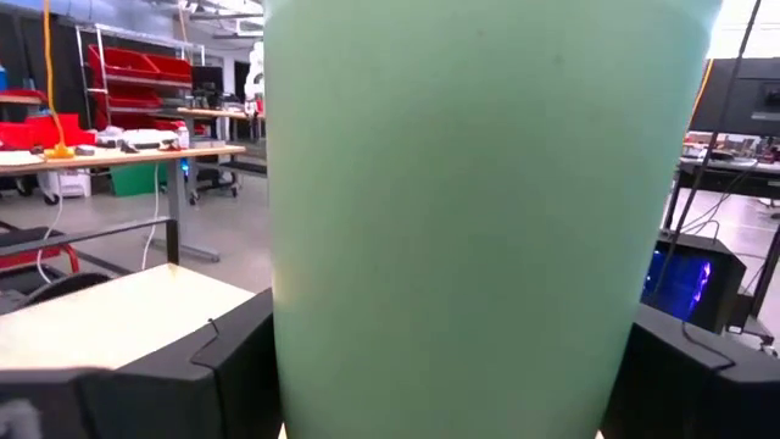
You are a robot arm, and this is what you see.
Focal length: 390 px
[request] Say whether the green cup at (457, 195) is less than 9 cm from the pincer tips. Write 1 for yes and 0 for no.
[reply] 1
